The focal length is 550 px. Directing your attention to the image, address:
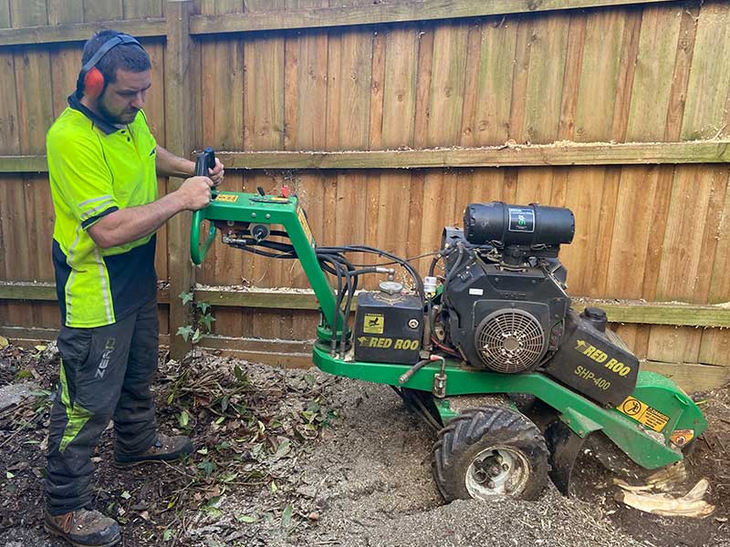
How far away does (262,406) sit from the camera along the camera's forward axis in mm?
3475

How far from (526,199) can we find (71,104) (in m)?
2.69

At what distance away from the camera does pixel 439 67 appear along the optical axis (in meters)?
3.63

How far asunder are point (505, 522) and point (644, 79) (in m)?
2.76

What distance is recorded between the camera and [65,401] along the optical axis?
95.1 inches

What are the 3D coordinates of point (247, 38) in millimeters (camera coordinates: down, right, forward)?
(-1609, -803, 3789)

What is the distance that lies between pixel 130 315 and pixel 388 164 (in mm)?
1938

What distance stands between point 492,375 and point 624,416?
0.70 metres

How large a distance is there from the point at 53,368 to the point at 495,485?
10.8 ft

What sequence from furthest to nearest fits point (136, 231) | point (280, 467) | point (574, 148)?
point (574, 148)
point (280, 467)
point (136, 231)

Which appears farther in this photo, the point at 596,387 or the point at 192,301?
the point at 192,301

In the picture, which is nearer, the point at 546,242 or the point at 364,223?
the point at 546,242

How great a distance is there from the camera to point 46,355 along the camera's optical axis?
4.24 m

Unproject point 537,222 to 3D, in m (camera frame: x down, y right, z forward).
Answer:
(-0.23, 0.78, 2.50)

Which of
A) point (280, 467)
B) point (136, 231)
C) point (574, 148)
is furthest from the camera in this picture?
point (574, 148)

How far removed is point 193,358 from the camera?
4.06m

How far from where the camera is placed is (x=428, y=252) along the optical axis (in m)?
3.83

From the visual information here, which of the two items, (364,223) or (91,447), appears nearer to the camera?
(91,447)

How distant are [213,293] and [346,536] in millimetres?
2173

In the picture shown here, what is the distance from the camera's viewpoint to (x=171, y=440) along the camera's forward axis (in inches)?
119

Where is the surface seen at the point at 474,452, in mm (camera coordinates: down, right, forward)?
(805, 490, 2484)

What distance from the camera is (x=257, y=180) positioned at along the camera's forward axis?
3.96 meters

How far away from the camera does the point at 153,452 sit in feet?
9.61
